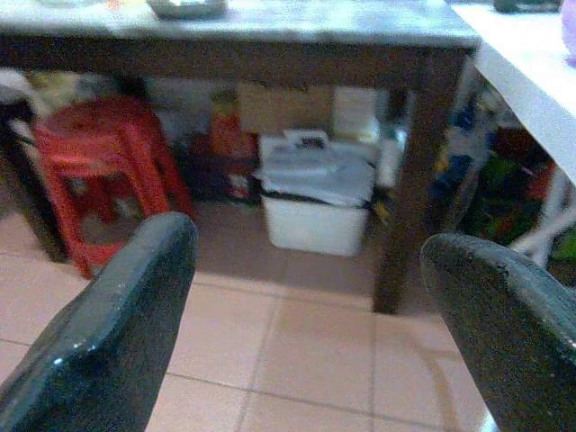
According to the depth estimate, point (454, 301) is 8.9 cm from the camera.
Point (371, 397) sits 81.6 cm from the camera.
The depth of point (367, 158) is 114.2 cm.
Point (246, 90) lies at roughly 111.3 cm from the camera.
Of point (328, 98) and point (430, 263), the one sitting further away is point (328, 98).
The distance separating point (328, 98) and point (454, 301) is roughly 107.4 cm.
